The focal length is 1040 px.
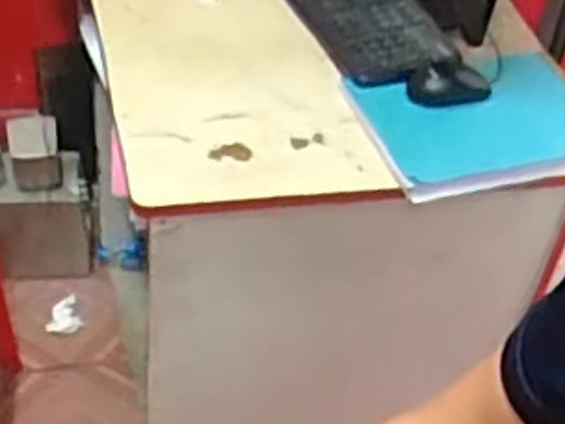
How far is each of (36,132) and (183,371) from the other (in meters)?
0.686

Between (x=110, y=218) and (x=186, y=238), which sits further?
(x=110, y=218)

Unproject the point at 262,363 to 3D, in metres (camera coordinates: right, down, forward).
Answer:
(-0.026, 0.204, 1.390)

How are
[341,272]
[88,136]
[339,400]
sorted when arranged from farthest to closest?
[88,136] → [339,400] → [341,272]

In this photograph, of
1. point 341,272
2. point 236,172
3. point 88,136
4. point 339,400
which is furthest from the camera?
point 88,136

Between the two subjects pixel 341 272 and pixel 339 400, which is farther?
pixel 339 400

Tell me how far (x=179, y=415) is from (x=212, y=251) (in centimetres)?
32.2

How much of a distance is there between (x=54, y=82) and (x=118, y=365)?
0.532 metres

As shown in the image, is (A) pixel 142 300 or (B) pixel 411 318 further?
(A) pixel 142 300

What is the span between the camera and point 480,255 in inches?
53.21

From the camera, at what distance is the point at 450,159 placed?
120.4 centimetres

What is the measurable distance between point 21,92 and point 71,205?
17.51 inches

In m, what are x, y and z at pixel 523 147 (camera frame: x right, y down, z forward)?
(0.283, -0.075, 1.236)

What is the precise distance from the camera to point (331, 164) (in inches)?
47.58

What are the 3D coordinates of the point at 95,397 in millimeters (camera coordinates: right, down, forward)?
(-343, 339, 1878)

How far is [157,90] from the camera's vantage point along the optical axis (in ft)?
4.114

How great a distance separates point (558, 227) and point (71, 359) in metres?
0.970

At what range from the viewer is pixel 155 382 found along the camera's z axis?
4.529 ft

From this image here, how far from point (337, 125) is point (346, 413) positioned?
0.462 m

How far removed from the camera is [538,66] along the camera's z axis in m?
1.384

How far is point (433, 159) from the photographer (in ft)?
3.950

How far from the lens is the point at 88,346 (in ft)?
6.371

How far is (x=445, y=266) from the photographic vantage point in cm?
134.8
